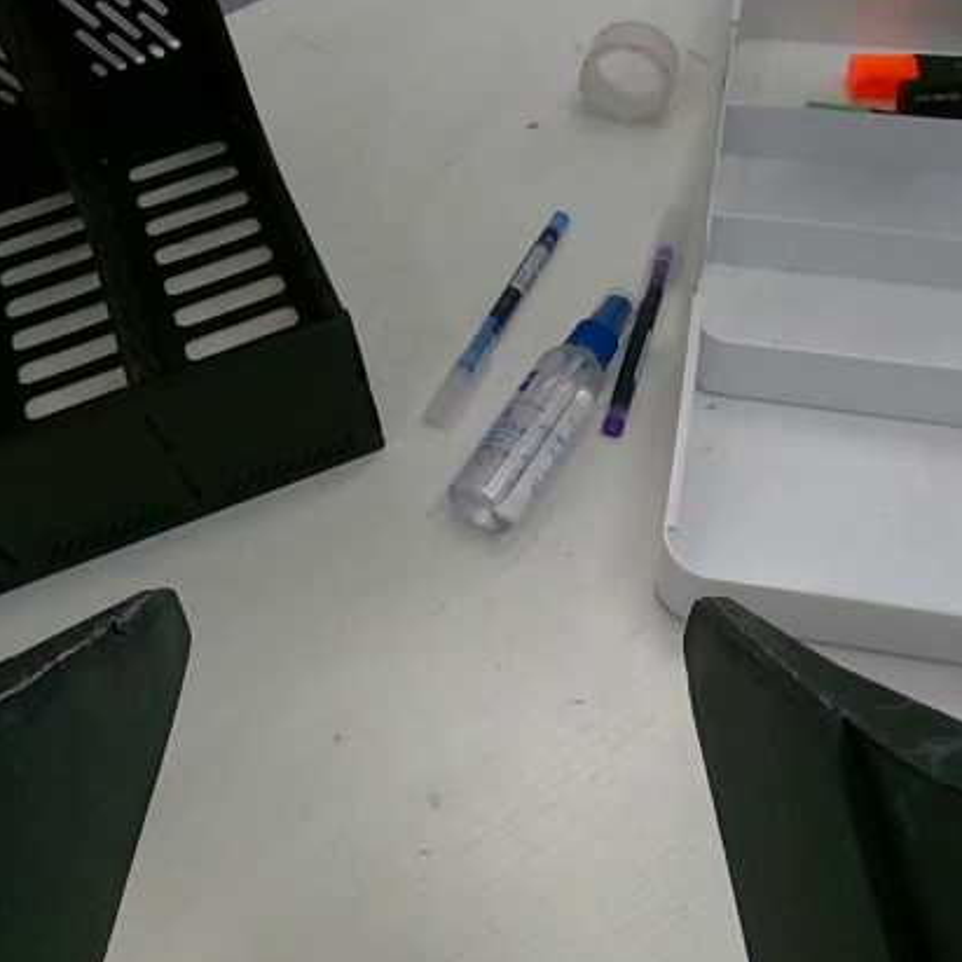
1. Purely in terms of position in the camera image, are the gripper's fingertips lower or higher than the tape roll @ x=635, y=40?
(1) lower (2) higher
(1)
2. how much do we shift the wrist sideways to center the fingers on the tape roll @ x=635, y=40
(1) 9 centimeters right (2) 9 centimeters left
(1)
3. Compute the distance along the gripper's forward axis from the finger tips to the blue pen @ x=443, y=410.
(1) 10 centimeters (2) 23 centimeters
(2)
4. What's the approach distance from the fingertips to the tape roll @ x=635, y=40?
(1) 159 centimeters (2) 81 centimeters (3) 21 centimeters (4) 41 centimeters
(4)
